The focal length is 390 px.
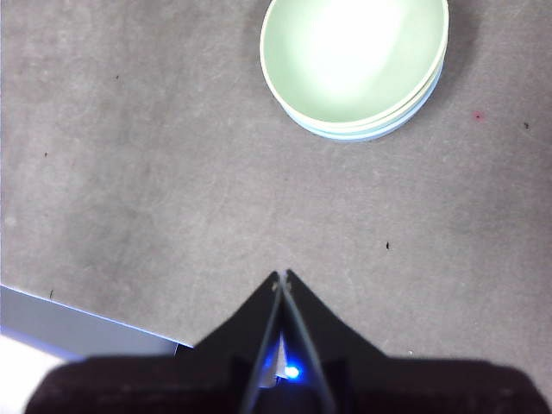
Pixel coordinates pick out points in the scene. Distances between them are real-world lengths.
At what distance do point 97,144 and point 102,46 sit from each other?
121 millimetres

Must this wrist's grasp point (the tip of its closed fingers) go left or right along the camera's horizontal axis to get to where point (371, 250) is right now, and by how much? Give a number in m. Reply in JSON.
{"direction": "right", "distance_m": 0.077}

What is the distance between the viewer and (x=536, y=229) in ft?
1.009

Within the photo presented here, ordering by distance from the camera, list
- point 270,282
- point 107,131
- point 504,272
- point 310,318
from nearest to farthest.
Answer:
1. point 310,318
2. point 270,282
3. point 504,272
4. point 107,131

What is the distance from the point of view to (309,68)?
0.341m

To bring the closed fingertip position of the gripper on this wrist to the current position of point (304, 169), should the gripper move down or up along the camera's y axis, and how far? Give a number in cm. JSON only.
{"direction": "up", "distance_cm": 6.0}

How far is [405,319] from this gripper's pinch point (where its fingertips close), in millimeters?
223

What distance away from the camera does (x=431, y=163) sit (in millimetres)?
337

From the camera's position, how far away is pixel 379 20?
13.15 inches

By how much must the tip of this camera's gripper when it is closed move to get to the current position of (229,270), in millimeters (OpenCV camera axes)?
(-50, 35, 234)

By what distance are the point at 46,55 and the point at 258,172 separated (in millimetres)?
321

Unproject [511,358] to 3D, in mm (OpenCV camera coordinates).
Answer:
(173, 116, 296)

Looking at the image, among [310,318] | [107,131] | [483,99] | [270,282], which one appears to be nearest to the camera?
[310,318]

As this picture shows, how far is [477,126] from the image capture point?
332 millimetres

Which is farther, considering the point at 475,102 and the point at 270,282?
the point at 475,102

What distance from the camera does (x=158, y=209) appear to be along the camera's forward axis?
1.307 feet

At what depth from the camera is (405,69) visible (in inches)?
12.30

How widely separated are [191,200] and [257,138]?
0.091m

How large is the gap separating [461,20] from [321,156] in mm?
174

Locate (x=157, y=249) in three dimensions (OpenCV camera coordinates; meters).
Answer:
(-0.126, 0.044, 0.391)

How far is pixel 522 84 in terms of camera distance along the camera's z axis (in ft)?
1.076

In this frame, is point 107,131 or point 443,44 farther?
point 107,131

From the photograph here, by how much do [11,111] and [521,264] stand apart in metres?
0.568

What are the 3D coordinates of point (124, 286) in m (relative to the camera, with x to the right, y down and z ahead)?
(-0.159, 0.082, 0.393)

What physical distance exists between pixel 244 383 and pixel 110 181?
39.8cm

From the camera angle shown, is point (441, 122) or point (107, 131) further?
point (107, 131)

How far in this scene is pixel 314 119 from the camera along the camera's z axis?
29.6 cm
